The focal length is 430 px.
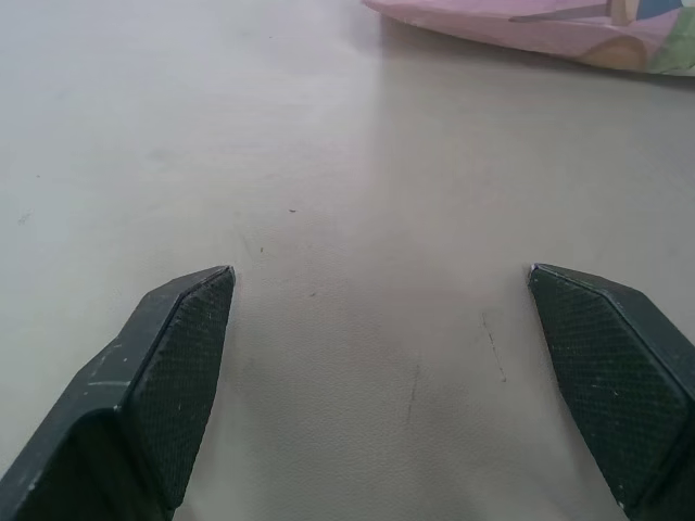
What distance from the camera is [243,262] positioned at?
0.112 metres

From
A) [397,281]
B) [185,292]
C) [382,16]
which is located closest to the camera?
[185,292]

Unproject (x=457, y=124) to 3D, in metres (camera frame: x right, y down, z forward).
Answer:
(0.035, -0.043, 0.134)

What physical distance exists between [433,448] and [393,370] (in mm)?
18

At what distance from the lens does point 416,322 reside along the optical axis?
99 mm

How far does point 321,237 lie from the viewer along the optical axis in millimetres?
114

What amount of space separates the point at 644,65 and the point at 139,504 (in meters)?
0.169

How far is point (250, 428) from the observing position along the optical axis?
0.287ft

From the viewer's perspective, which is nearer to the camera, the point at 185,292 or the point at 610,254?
the point at 185,292

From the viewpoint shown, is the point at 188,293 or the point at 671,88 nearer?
the point at 188,293

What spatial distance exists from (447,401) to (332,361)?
1.02 inches

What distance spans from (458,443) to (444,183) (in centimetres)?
6.9

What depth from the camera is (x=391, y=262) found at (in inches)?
4.27

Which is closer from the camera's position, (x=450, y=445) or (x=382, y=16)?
(x=450, y=445)

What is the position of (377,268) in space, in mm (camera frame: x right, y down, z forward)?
(7, 2, 107)

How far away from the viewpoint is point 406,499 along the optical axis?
0.266 feet

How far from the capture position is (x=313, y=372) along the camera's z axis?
3.70 inches

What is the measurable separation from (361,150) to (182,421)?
91 millimetres

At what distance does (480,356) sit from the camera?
95 millimetres

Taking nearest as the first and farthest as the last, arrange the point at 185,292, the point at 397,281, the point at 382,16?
the point at 185,292
the point at 397,281
the point at 382,16

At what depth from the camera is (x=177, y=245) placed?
11.6 cm

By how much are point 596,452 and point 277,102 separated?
0.132m

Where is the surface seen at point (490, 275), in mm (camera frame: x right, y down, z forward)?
(35, 3, 106)
